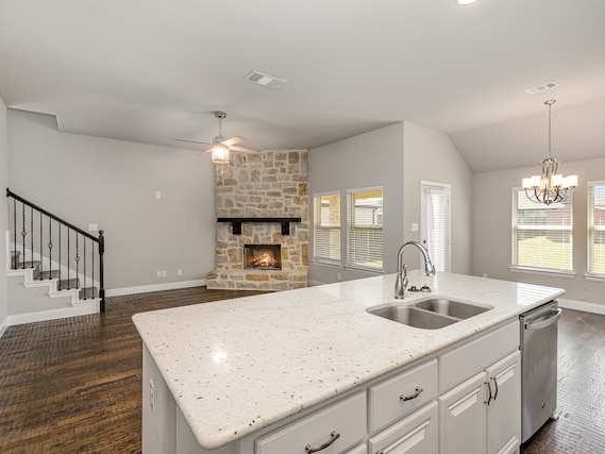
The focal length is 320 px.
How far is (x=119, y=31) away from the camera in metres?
2.67

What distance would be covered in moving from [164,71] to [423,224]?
4.20m

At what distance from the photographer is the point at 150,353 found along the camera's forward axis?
4.57 feet

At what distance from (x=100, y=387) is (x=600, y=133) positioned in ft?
22.1

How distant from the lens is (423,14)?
7.87 ft

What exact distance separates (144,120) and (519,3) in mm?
4776

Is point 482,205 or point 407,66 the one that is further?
point 482,205

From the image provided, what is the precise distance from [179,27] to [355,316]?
8.47 ft

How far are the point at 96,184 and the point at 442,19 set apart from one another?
5961 millimetres

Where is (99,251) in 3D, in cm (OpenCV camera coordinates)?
(-323, 39, 524)

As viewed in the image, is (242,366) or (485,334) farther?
(485,334)

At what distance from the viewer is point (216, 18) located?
2491 millimetres

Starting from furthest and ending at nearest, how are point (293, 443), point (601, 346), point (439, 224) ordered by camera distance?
point (439, 224) > point (601, 346) > point (293, 443)

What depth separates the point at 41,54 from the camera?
120 inches

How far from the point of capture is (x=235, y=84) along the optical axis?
3621 millimetres

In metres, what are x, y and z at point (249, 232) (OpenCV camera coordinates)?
(-1.13, 0.11, 6.99)

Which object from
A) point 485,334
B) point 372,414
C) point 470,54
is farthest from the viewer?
point 470,54

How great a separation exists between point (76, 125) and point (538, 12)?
6094mm

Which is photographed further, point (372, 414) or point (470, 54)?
point (470, 54)

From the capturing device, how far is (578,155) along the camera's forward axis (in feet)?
16.3

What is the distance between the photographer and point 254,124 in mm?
5086

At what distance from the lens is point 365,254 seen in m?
5.70

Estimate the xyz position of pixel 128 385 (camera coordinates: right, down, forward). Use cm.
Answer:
(-152, 138, 286)
